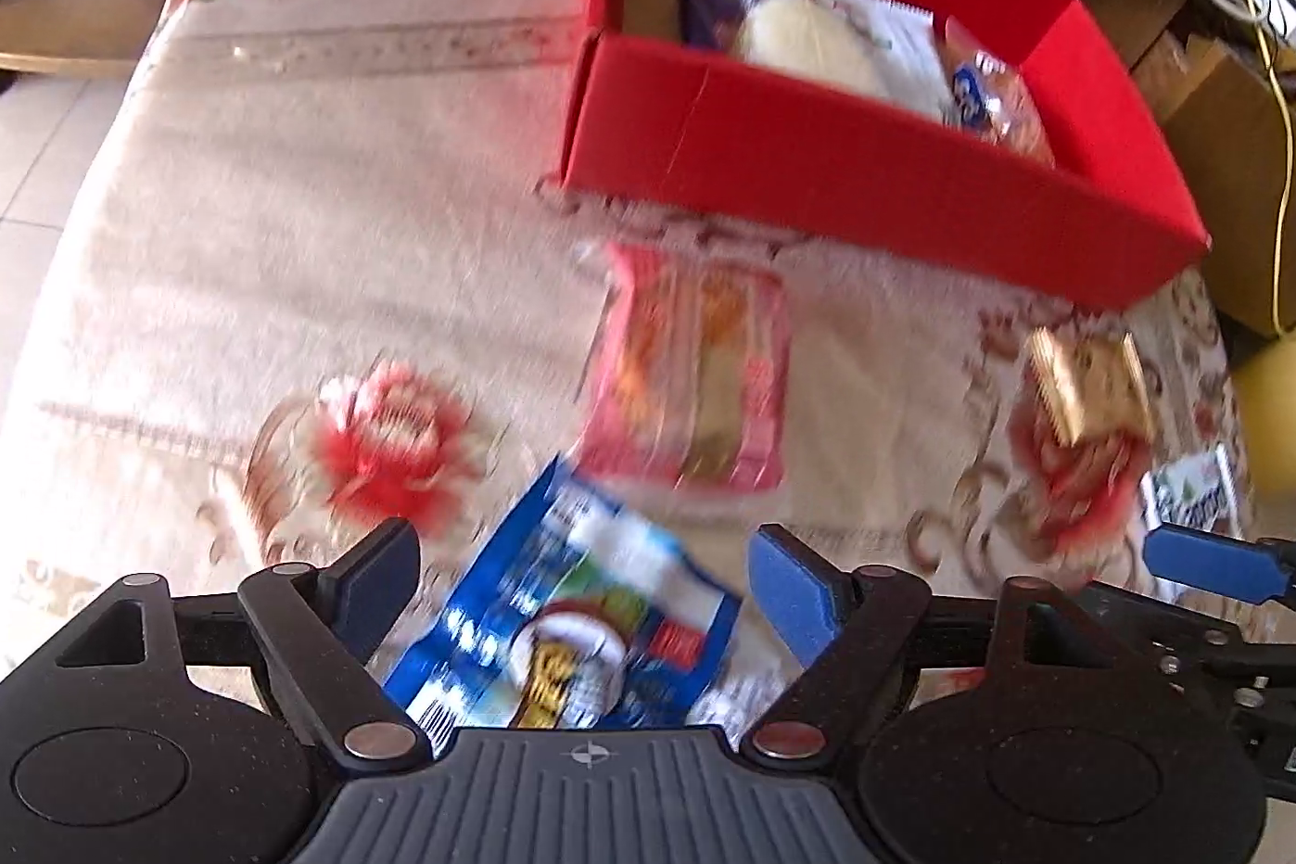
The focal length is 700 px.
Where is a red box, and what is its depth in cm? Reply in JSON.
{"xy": [869, 168], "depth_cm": 21.0}
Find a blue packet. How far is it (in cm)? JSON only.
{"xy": [580, 630], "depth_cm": 16.3}
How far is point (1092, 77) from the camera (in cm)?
27.9
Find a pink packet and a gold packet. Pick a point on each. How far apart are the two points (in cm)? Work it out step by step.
Pink packet: at (692, 362), depth ≈ 18.6 cm
Gold packet: at (1087, 376), depth ≈ 23.8 cm
Offset across the image ≈ 18.3 cm
Depth offset = 23.8 - 18.6 = 5.2 cm
Total distance = √(offset across the image² + depth offset²) = √(18.3² + 5.2²) = 19.0 cm
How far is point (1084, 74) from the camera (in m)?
0.285
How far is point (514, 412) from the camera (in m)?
0.198
